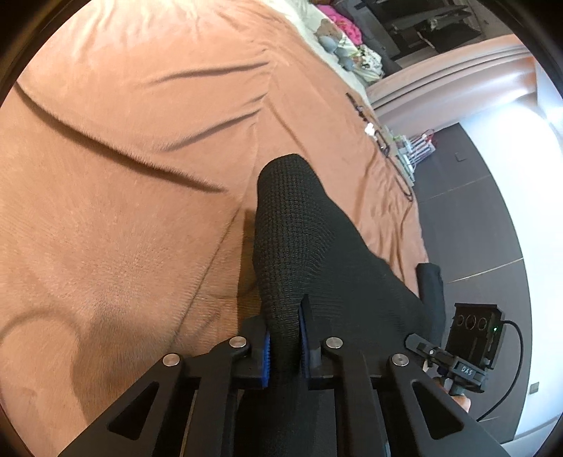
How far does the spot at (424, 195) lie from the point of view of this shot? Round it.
Somewhere near 1.39 meters.
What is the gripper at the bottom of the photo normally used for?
It is used for grasping and holding objects.
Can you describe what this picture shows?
A fisheye view from a gripper shows its dark jaws at a piece of black cloth lying on a wrinkled peach-orange sheet, with other items and a grey surface in the background.
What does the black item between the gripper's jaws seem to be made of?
It seems to be made of soft fabric.
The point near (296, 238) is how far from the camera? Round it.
It's roughly 0.12 meters from the lens.
